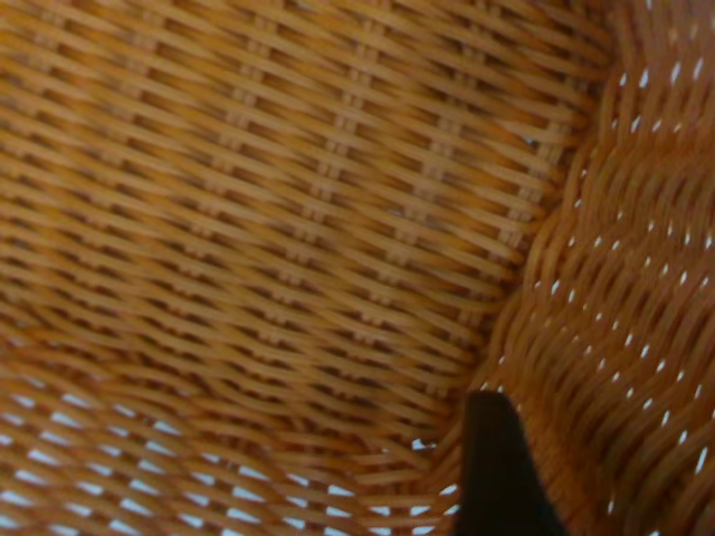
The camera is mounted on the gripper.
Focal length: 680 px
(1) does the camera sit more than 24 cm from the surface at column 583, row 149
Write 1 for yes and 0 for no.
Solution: 0
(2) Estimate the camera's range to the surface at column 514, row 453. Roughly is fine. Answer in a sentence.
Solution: The depth of the surface at column 514, row 453 is 10 cm.
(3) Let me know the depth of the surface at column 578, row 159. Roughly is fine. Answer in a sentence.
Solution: Measured from the camera, the surface at column 578, row 159 is 16 cm away.
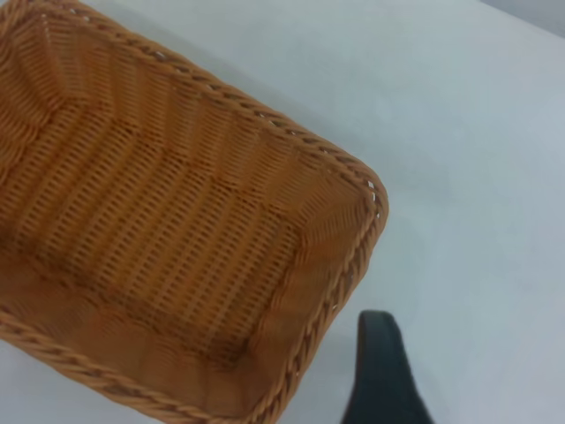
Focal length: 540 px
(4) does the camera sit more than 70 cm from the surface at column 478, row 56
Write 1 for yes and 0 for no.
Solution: 0
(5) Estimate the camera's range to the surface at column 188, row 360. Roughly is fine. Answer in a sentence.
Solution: The depth of the surface at column 188, row 360 is 38 cm.
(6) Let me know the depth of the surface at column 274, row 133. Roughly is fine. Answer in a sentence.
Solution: Measured from the camera, the surface at column 274, row 133 is 37 cm away.
